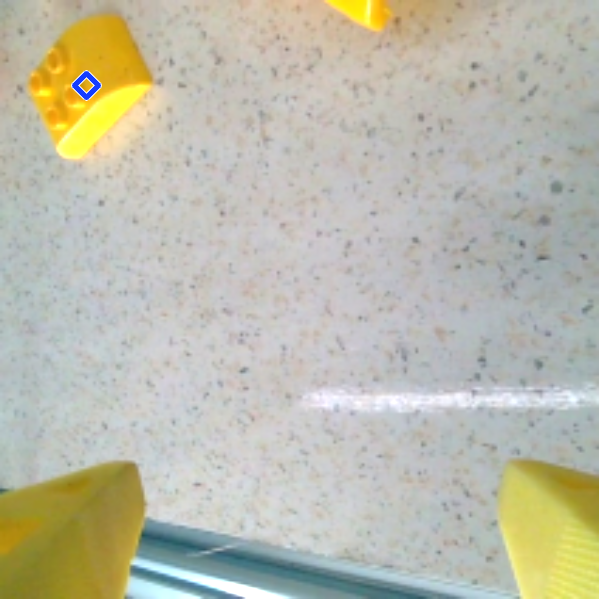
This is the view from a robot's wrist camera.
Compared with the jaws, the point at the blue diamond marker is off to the left.
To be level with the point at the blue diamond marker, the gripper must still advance 149 mm.
